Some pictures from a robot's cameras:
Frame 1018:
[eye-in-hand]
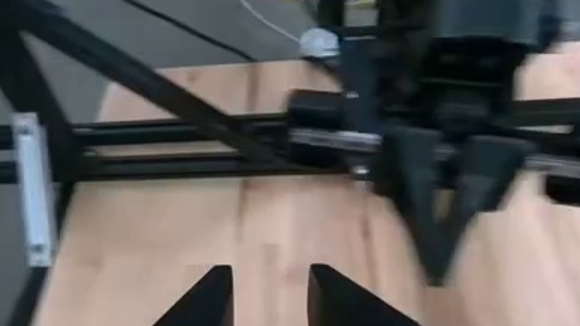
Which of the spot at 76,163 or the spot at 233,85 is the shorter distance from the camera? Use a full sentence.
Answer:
When the spot at 76,163 and the spot at 233,85 are compared by distance to the camera, the closer is the spot at 76,163.
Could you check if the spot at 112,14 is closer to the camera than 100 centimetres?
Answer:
no
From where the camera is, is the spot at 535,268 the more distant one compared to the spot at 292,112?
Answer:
yes
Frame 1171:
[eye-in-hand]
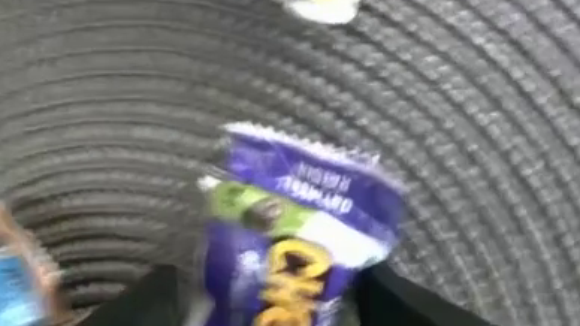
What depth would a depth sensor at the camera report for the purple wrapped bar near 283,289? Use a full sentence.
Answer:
Measured from the camera, the purple wrapped bar near 283,289 is 9.2 centimetres away.
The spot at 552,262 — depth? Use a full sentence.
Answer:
The z-distance from the camera to the spot at 552,262 is 10.7 centimetres.
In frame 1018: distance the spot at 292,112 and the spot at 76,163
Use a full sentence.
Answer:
From the spot at 292,112 to the spot at 76,163 it is 32.0 centimetres.
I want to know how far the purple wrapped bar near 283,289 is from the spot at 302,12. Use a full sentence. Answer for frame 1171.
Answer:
Taking depth into account, the purple wrapped bar near 283,289 and the spot at 302,12 are 5.6 centimetres apart.
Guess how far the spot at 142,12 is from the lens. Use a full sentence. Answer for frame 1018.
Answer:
The estimated depth of the spot at 142,12 from the camera is 216.4 centimetres.
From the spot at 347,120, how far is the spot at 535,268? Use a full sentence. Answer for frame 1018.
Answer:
The straight-line distance between the spot at 347,120 and the spot at 535,268 is 26.3 centimetres.
